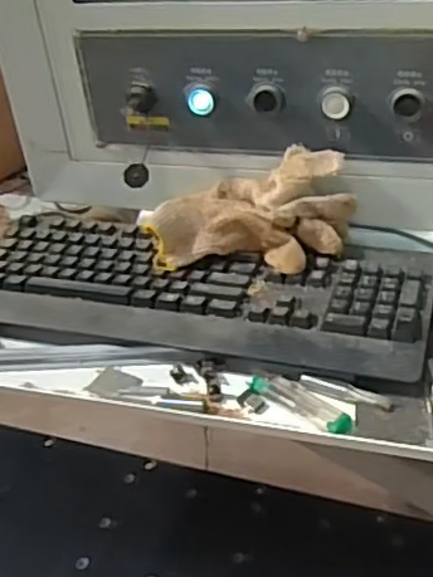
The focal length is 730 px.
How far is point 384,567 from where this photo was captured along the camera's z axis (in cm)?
70.2

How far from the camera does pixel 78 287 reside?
678mm

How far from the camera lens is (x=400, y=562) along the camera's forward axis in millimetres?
704

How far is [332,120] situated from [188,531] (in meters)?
0.43

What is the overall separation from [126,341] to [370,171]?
10.73 inches

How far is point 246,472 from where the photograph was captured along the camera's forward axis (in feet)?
6.44

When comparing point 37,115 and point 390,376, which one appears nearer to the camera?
point 390,376

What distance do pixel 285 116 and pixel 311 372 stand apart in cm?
24.5

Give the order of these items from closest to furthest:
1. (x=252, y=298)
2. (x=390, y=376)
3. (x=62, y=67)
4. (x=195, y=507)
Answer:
(x=390, y=376)
(x=252, y=298)
(x=62, y=67)
(x=195, y=507)

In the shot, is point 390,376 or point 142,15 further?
point 142,15

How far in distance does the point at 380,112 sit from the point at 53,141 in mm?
346

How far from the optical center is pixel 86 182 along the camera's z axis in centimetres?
79.3

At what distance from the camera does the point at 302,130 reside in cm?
67.6

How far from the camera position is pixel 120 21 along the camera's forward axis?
67.0 centimetres

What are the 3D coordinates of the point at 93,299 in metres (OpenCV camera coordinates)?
(-0.109, 0.009, 0.663)

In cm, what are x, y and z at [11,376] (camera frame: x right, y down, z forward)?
(-17.2, 7.3, 64.2)

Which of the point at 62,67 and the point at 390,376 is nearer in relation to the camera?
the point at 390,376

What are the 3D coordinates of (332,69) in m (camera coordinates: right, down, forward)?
(0.104, -0.196, 0.633)

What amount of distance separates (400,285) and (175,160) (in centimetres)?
25.8

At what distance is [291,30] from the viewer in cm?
62.6

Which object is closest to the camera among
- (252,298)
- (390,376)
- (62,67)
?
(390,376)

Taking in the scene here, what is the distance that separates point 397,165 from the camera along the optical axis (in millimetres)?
666

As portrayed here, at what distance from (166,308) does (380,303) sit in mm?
184
